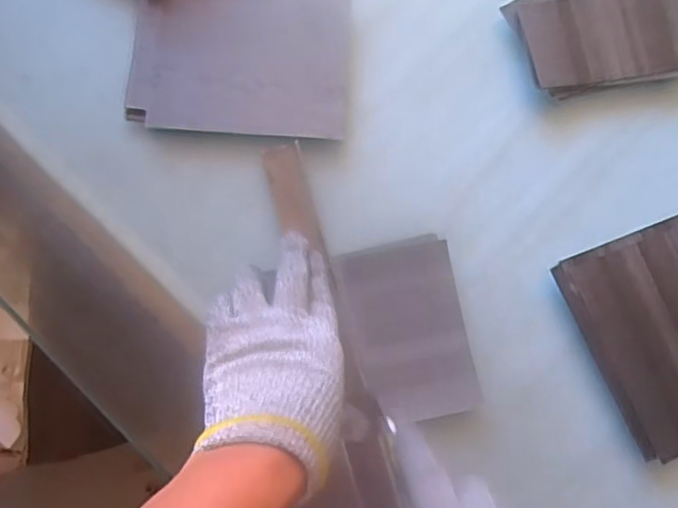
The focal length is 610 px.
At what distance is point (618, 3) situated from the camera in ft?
1.581

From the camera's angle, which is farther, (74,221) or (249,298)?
(74,221)

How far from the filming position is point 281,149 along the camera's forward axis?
0.458m

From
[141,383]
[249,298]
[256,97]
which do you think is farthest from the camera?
[256,97]

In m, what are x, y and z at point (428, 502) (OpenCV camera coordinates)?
(0.049, 0.137, 0.329)

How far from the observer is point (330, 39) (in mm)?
479

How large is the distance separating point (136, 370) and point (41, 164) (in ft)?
0.578

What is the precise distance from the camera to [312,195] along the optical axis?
1.475 feet

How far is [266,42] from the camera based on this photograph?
474 mm

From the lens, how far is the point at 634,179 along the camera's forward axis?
0.470 meters

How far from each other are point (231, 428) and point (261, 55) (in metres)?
0.292

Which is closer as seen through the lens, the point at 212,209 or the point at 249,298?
the point at 249,298

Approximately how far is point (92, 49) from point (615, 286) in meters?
0.433

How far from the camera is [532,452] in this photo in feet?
1.352

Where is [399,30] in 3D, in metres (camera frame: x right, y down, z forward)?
(0.047, -0.176, 0.490)

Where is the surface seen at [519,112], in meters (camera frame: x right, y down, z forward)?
(0.137, -0.107, 0.470)

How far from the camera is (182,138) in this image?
1.500ft

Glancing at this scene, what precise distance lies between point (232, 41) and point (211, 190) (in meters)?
0.120

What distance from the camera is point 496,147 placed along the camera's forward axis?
0.463m

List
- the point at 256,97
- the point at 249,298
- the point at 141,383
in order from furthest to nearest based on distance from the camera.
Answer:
1. the point at 256,97
2. the point at 141,383
3. the point at 249,298

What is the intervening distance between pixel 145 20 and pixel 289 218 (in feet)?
0.639

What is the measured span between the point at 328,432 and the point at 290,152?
0.219 metres

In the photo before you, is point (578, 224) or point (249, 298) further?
point (578, 224)
